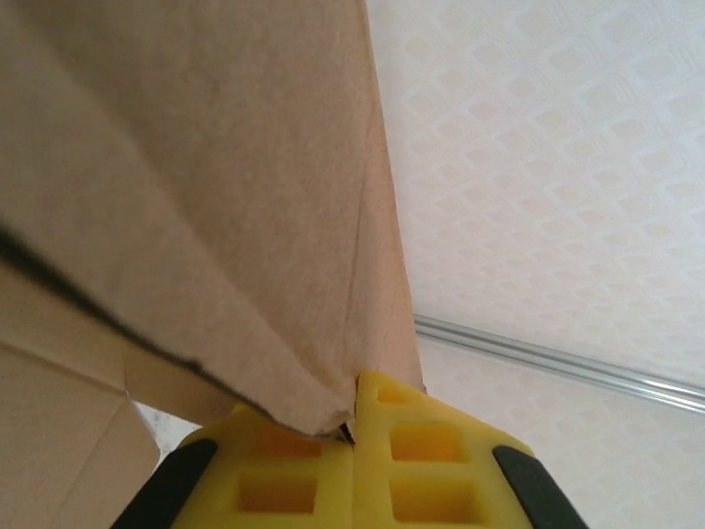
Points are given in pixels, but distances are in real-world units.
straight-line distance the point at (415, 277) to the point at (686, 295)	0.394 m
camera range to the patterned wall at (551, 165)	0.485 m
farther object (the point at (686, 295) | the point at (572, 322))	the point at (572, 322)
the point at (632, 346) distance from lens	0.698 m
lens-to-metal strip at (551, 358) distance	0.798 m
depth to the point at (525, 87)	0.425 m
